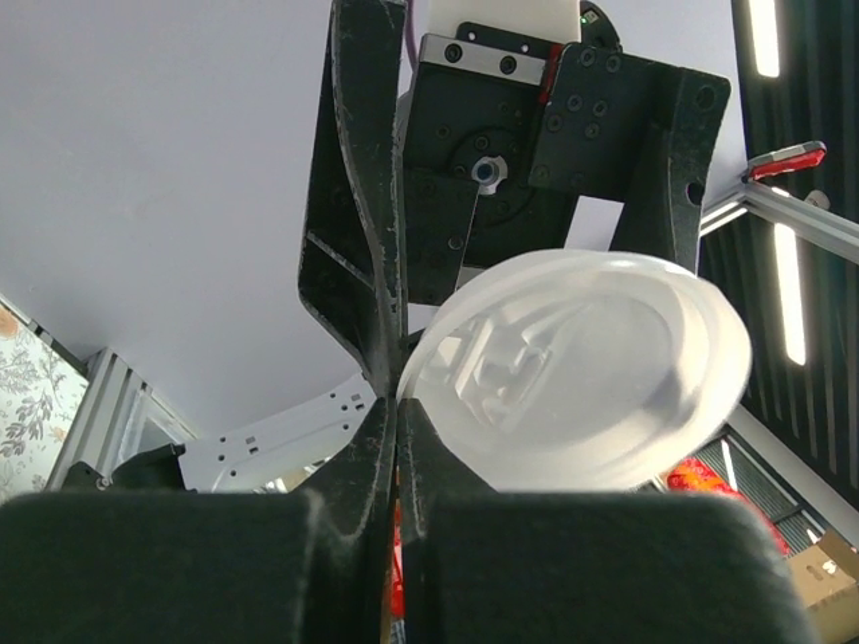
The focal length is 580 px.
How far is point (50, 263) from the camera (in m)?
0.717
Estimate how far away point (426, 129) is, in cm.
21.3
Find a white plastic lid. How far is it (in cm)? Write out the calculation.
Position in the image: (577, 374)
Opposite edges: (404, 370), (748, 370)
Apparent size = 748 - 404 = 344 px
Real size ≈ 9.8 cm
Distance from the camera = focal length × real size / apparent size = 580 × 9.8 / 344 = 16.5 cm
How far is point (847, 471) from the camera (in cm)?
342.3
